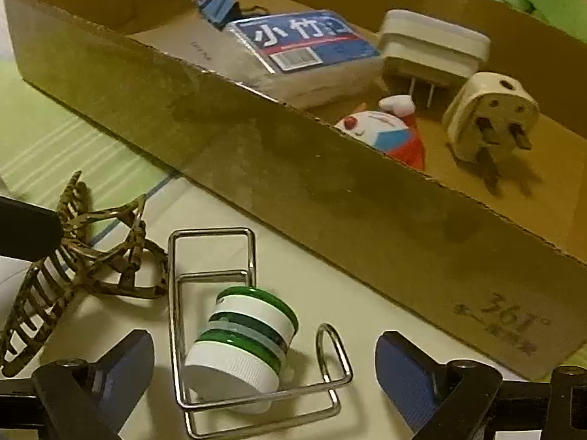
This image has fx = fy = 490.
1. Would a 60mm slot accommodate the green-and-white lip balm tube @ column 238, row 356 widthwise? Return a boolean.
true
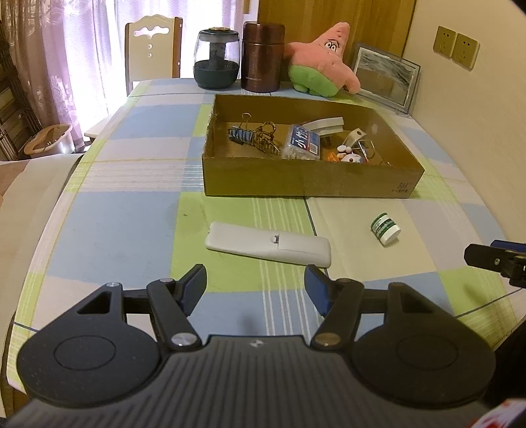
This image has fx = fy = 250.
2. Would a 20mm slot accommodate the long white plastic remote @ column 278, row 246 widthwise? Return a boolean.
false
